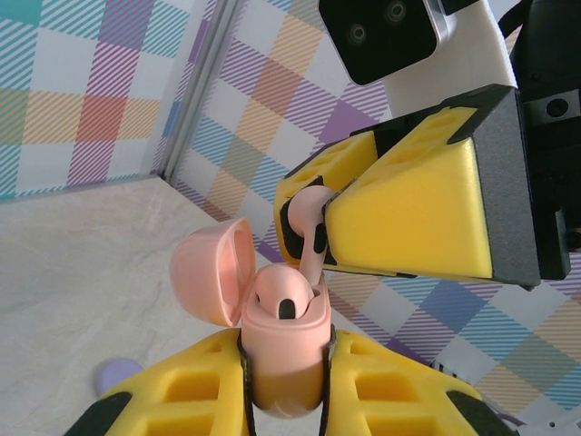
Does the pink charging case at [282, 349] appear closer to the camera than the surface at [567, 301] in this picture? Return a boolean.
True
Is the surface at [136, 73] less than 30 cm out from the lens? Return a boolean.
False
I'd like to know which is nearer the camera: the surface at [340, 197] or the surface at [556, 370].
The surface at [340, 197].
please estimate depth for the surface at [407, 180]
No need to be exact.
8 cm.
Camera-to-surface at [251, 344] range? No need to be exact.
7 cm.
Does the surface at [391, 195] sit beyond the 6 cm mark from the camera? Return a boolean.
True
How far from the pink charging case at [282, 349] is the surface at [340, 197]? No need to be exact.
4 cm.
